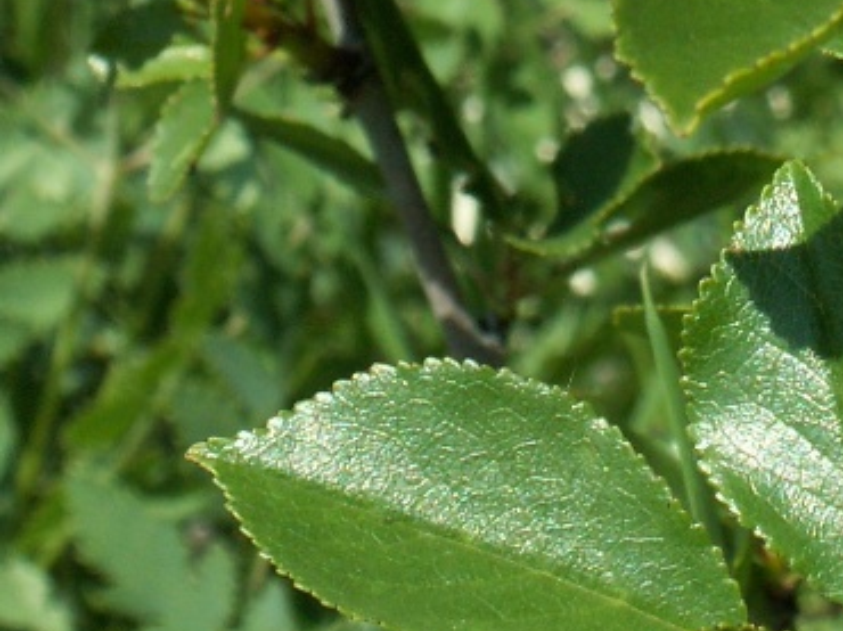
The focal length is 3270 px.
As for the green leaf near (x=475, y=518) and the twig near (x=397, y=167), the farther away is the twig.
